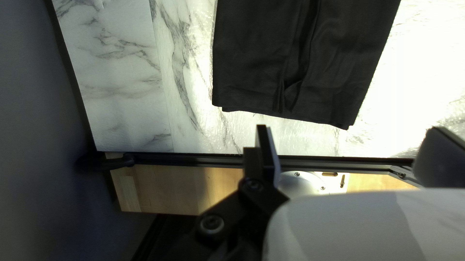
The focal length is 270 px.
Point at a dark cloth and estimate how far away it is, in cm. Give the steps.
Position in the image: (298, 47)
Endpoints: (212, 63), (376, 64)
Span in pixels = sqrt((376 - 212)^2 + (64 - 63)^2) = 164 px
Physical span ≈ 23.7 cm
Depth = focal length * physical span / span in pixels = 270 * 23.7 / 164 = 39.0 cm
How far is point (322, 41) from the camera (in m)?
0.375
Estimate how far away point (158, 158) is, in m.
0.503
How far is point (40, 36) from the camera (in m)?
0.421
